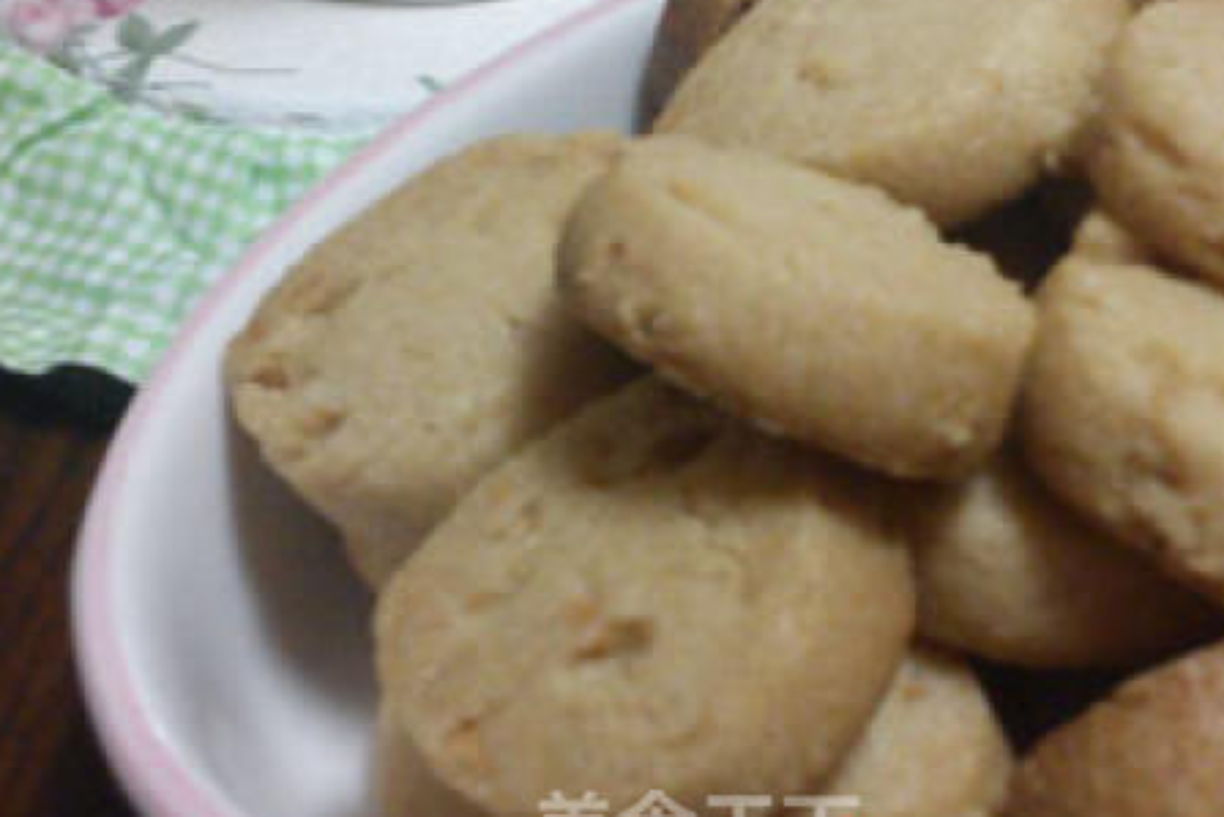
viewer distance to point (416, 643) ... 8.4 inches
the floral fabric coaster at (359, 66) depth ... 12.7 inches
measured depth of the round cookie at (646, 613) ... 8.1 inches
